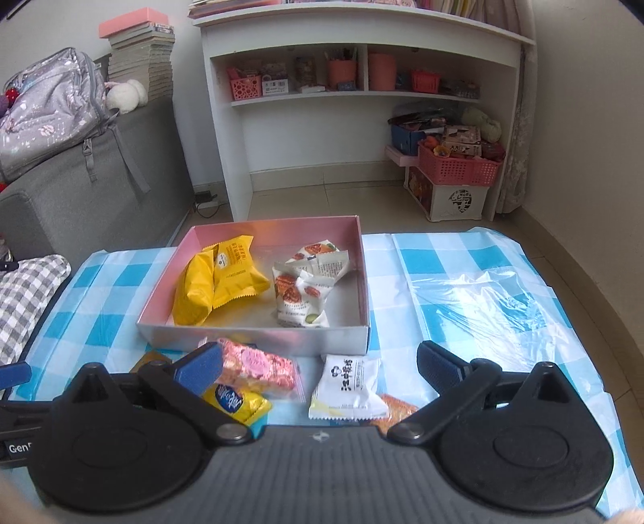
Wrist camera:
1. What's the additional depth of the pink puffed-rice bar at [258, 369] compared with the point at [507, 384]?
Around 17.1 centimeters.
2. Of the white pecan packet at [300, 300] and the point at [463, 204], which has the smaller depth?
The white pecan packet at [300, 300].
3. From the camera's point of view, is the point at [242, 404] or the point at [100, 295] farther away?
The point at [100, 295].
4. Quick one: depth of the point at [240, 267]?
Around 35.2 centimeters.
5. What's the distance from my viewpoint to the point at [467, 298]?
Around 34.5 centimeters.
